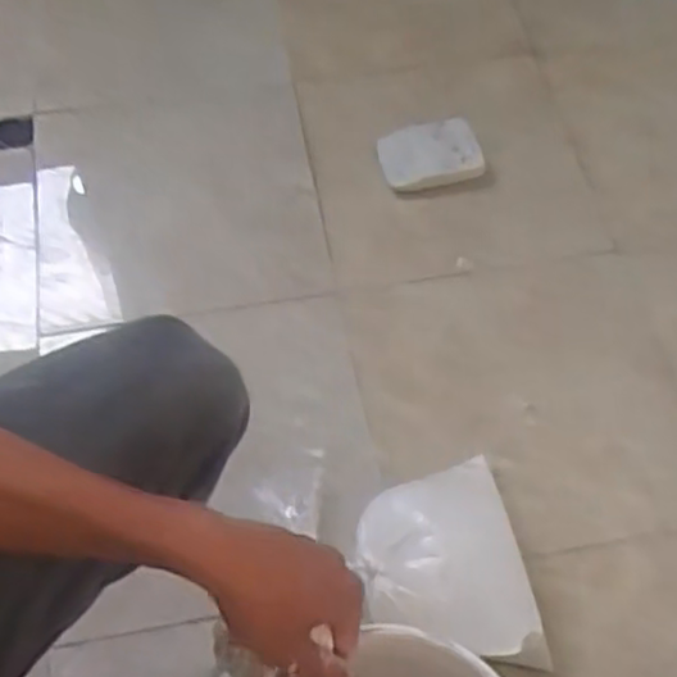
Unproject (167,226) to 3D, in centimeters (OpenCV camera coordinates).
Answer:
(-18.3, -12.0, 95.3)

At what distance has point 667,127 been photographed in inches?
39.16

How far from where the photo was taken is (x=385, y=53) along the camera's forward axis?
1117mm

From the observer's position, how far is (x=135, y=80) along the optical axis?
3.842 feet

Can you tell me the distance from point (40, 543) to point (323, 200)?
0.568 m

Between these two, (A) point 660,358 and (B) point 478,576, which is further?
(A) point 660,358

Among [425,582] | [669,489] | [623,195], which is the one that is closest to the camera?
[425,582]

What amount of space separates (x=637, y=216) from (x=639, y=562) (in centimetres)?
36.6

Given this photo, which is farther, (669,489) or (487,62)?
(487,62)

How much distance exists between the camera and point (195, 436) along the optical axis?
519 millimetres

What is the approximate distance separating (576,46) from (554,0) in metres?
0.086

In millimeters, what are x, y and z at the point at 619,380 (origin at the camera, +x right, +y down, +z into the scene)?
(264, 39, 836)

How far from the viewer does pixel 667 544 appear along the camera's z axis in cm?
76.0

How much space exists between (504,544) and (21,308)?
0.515m

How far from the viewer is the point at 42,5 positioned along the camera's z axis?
1.278m

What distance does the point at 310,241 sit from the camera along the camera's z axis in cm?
90.9

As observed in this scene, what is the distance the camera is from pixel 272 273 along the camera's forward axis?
2.936 feet

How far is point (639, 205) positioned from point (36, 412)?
0.671 metres

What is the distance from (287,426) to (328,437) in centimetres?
3.9

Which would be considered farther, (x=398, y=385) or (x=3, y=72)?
(x=3, y=72)

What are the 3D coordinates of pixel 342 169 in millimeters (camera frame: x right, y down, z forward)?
(5, -178, 942)

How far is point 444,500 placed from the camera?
71.1 cm

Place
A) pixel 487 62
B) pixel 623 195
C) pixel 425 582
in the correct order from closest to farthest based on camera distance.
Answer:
pixel 425 582, pixel 623 195, pixel 487 62
